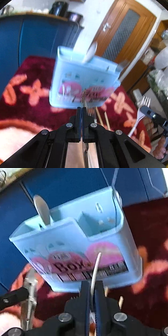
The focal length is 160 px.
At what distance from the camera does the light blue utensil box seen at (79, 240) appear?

21.9 cm

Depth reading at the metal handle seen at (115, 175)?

100.0 cm

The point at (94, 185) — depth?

92.1 cm

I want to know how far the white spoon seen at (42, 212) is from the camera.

25.4 cm

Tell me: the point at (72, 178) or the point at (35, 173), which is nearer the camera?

The point at (35, 173)

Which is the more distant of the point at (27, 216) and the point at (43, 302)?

The point at (27, 216)

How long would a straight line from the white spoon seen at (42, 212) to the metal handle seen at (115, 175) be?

91.3 cm

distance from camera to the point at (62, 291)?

32.0 cm

